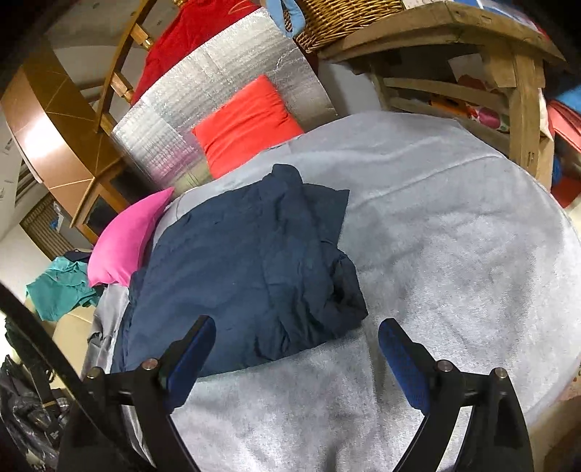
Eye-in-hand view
Query: Which is nearer to us in this shot, the spot at [229, 162] or the spot at [319, 443]?
(a) the spot at [229, 162]
(b) the spot at [319, 443]
Result: b
Query: Which one's nearer, the spot at [312, 275] or the spot at [418, 148]?
(a) the spot at [312, 275]
(b) the spot at [418, 148]
Result: a
Query: Nearer to camera: the spot at [344, 313], or the spot at [394, 89]?
(a) the spot at [394, 89]
(b) the spot at [344, 313]
Result: b
Query: the depth at the spot at [470, 242]?
(a) 18 centimeters
(b) 8 centimeters
Result: a
Query: I want to know how far the spot at [344, 313] is from the spot at [229, 162].
(a) 79 centimeters
(b) 41 centimeters
Result: a
